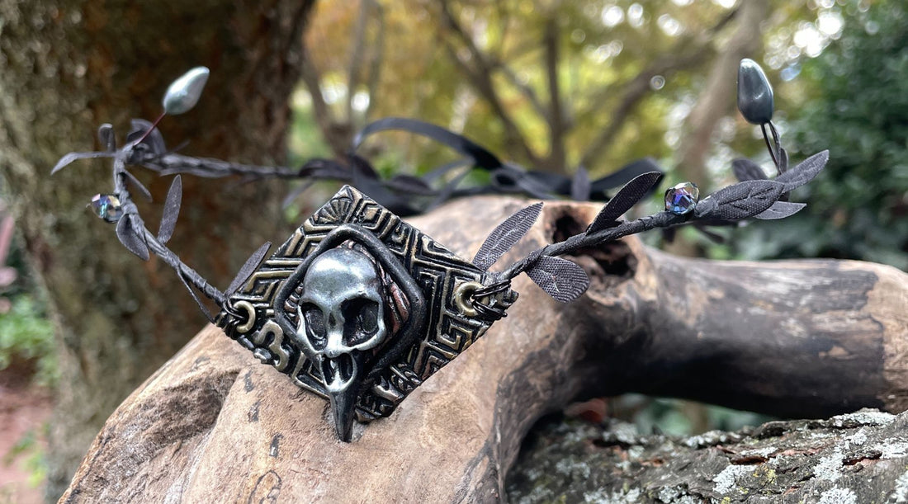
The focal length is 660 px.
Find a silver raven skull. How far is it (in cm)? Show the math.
Pixel: (342, 324)
Edge pixels: (342, 248), (342, 439)
Apparent span = 439 - 248 = 191 px
Real span ≈ 3.9 cm
Depth = focal length * real span / apparent span = 660 * 3.9 / 191 = 13.5 cm
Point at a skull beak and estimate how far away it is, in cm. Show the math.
Pixel: (342, 390)
Edge pixels: (341, 354), (345, 441)
Apparent span = sqrt((345 - 341)^2 + (441 - 354)^2) = 87 px
Real span ≈ 1.8 cm
Depth = focal length * real span / apparent span = 660 * 1.8 / 87 = 13.7 cm
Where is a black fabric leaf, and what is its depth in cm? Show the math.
Pixel: (740, 200)
Edge pixels: (695, 213), (784, 186)
Apparent span = sqrt((784 - 695)^2 + (213 - 186)^2) = 93 px
Real span ≈ 2.0 cm
Depth = focal length * real span / apparent span = 660 * 2.0 / 93 = 14.2 cm
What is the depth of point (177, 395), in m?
0.160
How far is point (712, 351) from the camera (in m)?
0.193
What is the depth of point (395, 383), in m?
0.143
